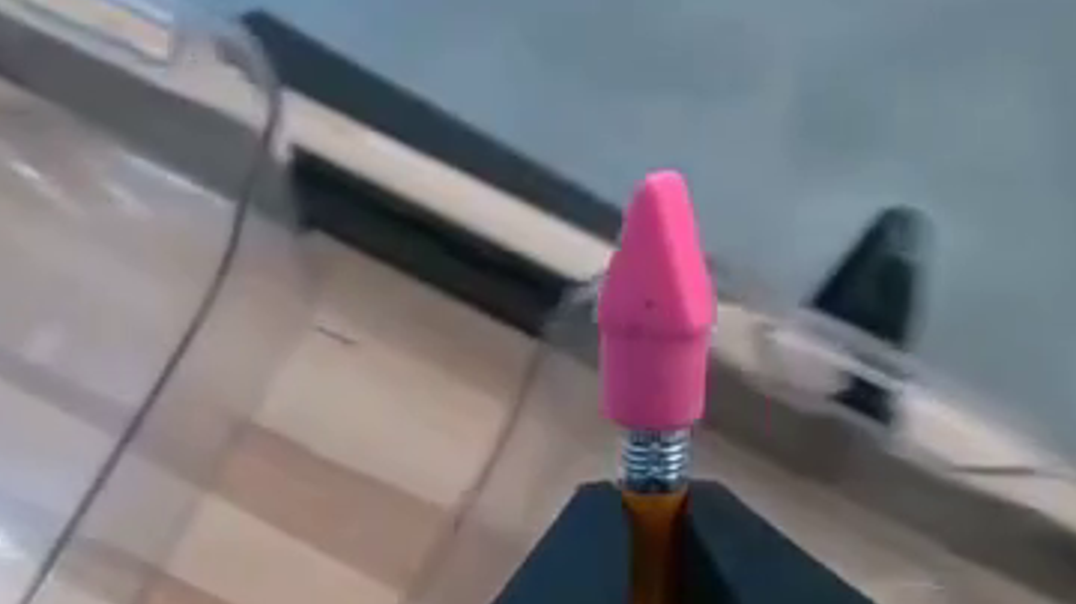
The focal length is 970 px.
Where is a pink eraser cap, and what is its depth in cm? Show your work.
Position in the image: (659, 297)
Opposite edges: (602, 300), (712, 300)
Apparent size = 712 - 602 = 110 px
True size ≈ 1.1 cm
Distance from the camera = focal length × true size / apparent size = 970 × 1.1 / 110 = 9.7 cm
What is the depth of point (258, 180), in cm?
36.2
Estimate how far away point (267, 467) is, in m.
0.33
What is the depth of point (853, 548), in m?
0.33
